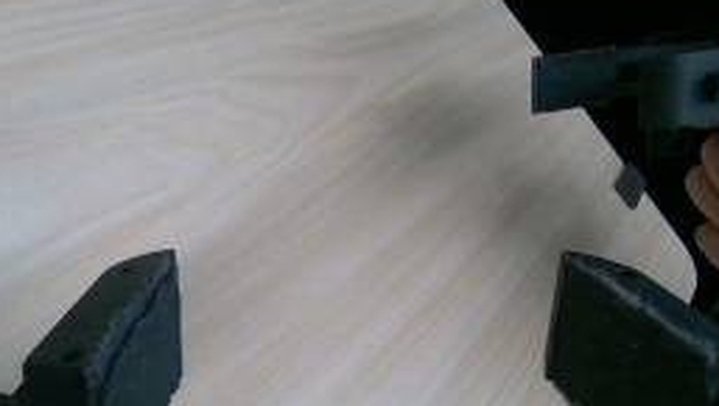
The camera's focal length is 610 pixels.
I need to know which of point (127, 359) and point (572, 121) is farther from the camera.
Point (572, 121)

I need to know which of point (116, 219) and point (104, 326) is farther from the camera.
Point (116, 219)

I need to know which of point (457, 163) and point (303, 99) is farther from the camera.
Point (457, 163)

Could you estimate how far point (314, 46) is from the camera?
Around 29.8 centimeters

